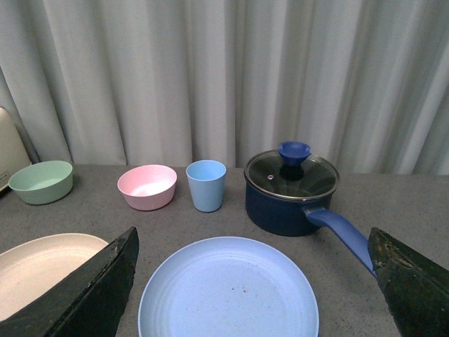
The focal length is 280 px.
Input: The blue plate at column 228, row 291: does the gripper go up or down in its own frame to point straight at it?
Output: Go down.
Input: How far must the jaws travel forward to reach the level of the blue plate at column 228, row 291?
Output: Looks like 18.3 centimeters.
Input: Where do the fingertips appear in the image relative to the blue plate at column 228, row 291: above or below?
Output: In the image, the fingertips are above the blue plate at column 228, row 291.
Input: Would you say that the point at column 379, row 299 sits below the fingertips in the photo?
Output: Yes.
